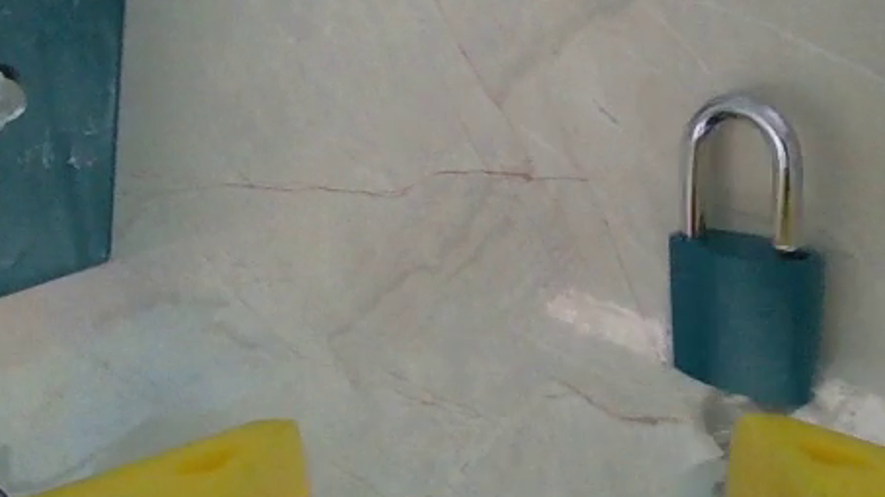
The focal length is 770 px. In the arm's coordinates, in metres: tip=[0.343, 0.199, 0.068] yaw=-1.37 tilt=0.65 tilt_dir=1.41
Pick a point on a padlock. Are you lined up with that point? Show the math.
Padlock: at (743, 314)
Spot straight below the gripper: (678, 317)
Offset right in the picture ~ 0.012 m
Offset up in the picture ~ 0.005 m
Picture right, in the arm's axes = (cos(yaw), sin(yaw)) = (cos(-1.37), sin(-1.37)) = (0.199, -0.980)
Picture up, in the arm's axes = (-sin(yaw), cos(yaw)) = (0.980, 0.199)
Move = offset right * picture right + offset up * picture up = 0.012 * (0.199, -0.980) + 0.005 * (0.980, 0.199) = (0.007, -0.011) m
Goal = tip + move = (0.343, 0.199) + (0.007, -0.011) = (0.350, 0.188) m
Length of the move = sqrt(0.007**2 + (-0.011)**2) = 0.013 m
Lined up (within 0.02 m)? 0.013 < 0.02, so yes
